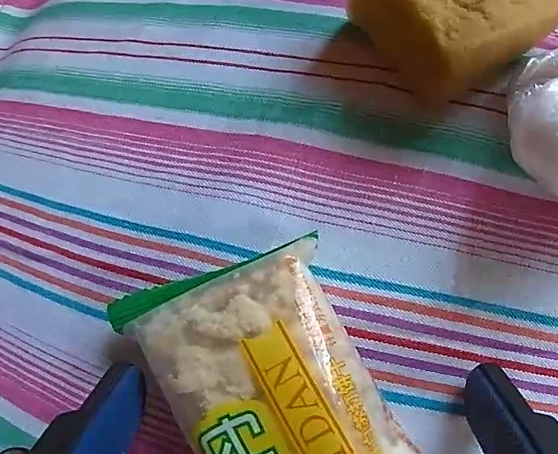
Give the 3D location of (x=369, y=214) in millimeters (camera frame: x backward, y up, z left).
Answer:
(-133, 4, -27)

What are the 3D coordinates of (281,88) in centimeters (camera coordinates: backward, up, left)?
(-15.5, 4.9, 0.0)

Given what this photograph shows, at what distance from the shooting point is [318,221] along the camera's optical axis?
13.4 cm

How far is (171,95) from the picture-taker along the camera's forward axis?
16.2 cm

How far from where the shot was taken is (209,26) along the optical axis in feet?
0.567

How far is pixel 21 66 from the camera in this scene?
186 millimetres

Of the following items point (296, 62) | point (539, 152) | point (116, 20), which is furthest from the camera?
point (116, 20)

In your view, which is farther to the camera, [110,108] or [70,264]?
[110,108]

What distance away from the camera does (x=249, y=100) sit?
15.5cm

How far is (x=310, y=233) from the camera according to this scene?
13.1 cm

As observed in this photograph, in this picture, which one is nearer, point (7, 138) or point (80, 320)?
point (80, 320)

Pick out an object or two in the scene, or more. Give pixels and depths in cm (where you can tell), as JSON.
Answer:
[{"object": "yellow sponge", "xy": [446, 4], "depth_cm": 12.1}, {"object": "clear WEIDAN snack packet", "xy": [291, 432]}]

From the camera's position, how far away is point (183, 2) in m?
0.182

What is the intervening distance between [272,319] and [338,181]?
56mm

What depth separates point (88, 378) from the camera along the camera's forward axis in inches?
4.91

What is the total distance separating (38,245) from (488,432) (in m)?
0.152

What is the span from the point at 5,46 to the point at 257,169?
0.180 m

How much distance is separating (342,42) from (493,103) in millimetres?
60
